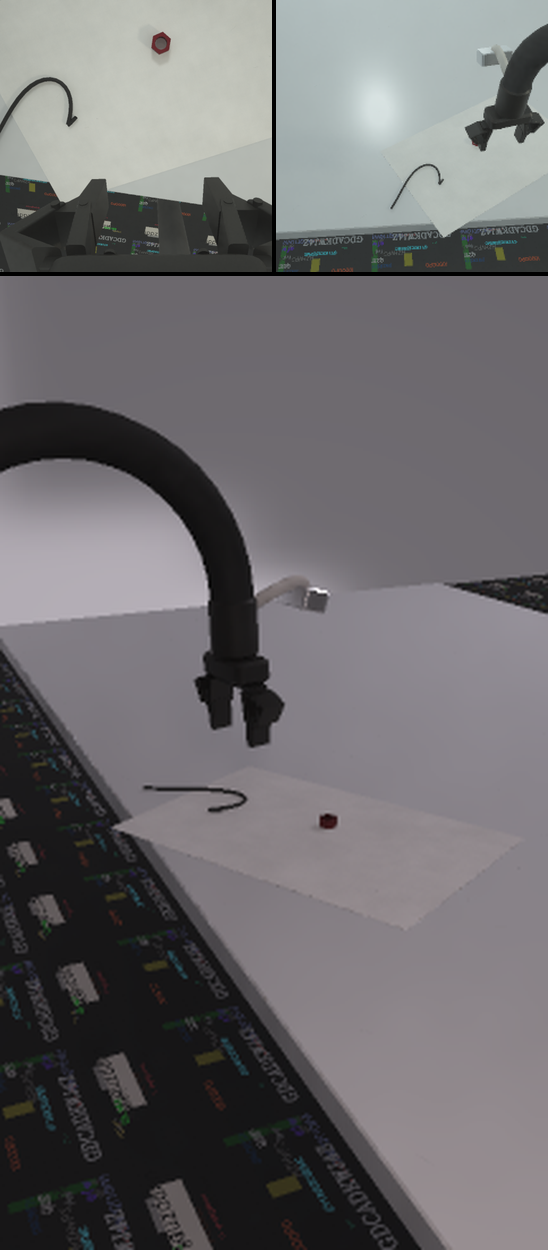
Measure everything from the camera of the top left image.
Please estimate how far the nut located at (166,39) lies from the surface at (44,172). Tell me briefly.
22.7cm
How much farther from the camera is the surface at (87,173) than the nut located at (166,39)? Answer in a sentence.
It's 6.5cm deeper.
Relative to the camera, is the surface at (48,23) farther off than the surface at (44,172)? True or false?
false
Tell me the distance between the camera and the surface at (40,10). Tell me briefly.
Estimated at 22.8cm.
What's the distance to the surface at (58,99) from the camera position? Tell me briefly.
Estimated at 25.5cm.
